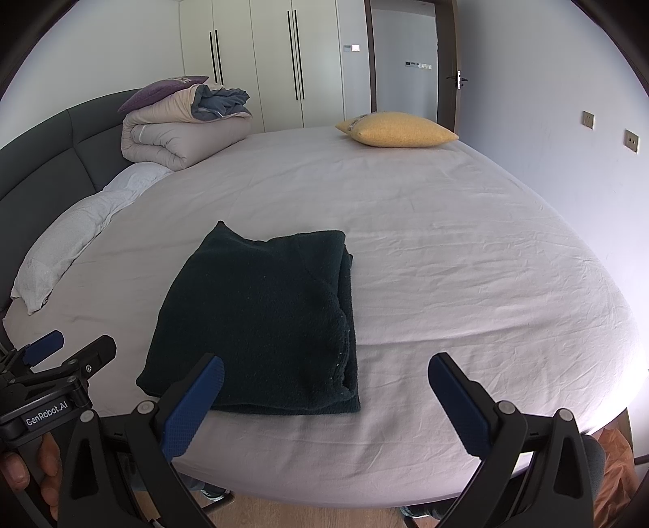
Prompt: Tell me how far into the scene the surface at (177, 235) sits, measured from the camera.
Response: around 49.3 cm

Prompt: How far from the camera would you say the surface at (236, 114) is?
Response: around 115.8 cm

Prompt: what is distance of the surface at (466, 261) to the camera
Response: around 33.6 cm

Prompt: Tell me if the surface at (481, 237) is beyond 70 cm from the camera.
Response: nope

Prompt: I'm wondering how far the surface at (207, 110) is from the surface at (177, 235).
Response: around 91.9 cm

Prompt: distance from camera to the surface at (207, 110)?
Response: around 94.3 cm

